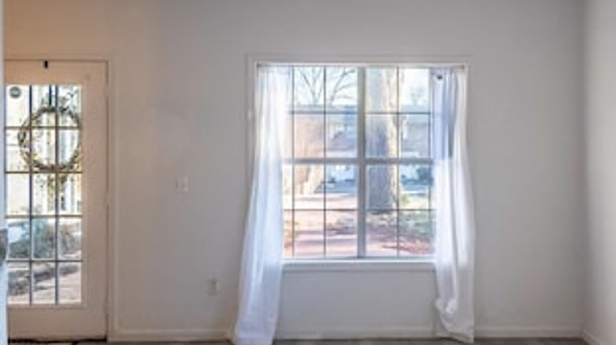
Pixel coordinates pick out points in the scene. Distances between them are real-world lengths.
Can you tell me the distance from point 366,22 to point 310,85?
24.9 inches

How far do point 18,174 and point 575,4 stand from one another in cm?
424

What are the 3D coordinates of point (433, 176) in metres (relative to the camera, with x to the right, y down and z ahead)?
(0.95, 0.03, 4.98)

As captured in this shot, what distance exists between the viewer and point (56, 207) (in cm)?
504

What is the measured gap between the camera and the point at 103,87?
4.97 metres

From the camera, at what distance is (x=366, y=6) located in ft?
15.9

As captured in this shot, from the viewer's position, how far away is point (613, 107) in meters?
4.17

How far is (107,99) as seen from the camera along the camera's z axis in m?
4.97

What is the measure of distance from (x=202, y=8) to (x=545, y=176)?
2800 millimetres

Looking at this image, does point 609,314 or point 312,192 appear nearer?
point 609,314

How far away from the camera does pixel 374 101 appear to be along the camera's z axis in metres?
5.05

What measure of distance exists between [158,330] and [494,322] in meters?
2.44

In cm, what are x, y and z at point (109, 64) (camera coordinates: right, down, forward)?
(-140, -78, 497)

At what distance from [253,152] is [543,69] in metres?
2.22

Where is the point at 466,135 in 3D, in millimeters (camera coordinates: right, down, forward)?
(1172, -276, 4824)

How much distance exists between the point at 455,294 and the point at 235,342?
1579mm

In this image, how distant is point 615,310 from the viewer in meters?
4.17

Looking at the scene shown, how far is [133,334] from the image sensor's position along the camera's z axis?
16.3ft

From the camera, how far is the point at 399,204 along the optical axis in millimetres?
5066
